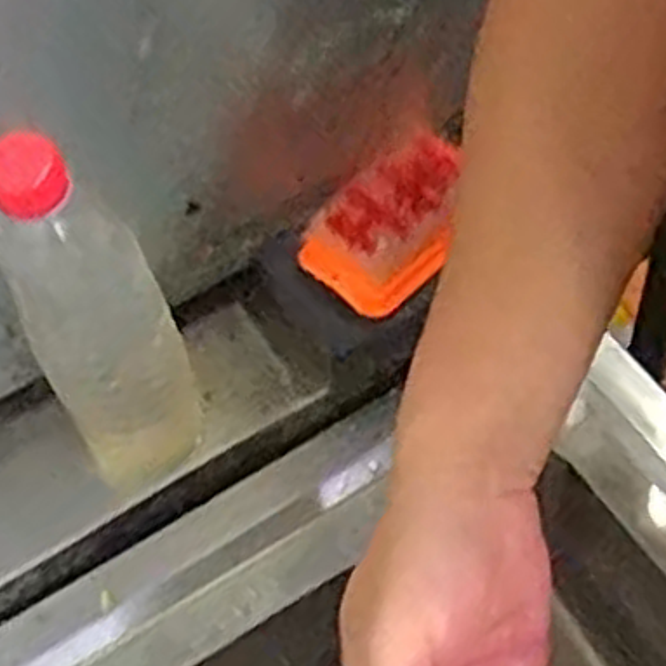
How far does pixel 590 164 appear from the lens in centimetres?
46.0

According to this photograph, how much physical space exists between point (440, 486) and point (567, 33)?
0.601ft

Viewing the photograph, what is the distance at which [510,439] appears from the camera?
0.466 meters

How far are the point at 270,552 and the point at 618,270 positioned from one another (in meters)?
0.265

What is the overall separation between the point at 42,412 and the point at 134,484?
0.242 ft

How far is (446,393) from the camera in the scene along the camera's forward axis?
0.464 metres

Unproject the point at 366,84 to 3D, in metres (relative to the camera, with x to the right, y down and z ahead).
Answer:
(0.018, -0.131, 0.616)

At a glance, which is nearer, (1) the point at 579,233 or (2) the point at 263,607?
(1) the point at 579,233

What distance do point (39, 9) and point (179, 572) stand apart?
0.301m

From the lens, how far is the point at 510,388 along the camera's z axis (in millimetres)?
464

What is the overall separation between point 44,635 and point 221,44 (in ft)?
1.044

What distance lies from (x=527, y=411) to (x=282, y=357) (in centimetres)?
23.0

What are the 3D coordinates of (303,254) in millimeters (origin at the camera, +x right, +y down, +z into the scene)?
(-16, -43, 649)

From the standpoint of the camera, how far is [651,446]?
2.193ft

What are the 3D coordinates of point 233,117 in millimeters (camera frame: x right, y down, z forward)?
(-49, -108, 592)

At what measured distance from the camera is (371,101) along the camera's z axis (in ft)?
2.048

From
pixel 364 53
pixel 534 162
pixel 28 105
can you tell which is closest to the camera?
pixel 534 162

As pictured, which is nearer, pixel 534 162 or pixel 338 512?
pixel 534 162

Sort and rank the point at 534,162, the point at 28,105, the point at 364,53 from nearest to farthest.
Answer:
the point at 534,162 < the point at 28,105 < the point at 364,53

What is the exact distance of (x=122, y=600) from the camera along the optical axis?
62.4 cm

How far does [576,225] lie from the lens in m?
0.464

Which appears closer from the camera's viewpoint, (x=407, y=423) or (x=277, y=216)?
(x=407, y=423)

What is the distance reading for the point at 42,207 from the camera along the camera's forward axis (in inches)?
18.92
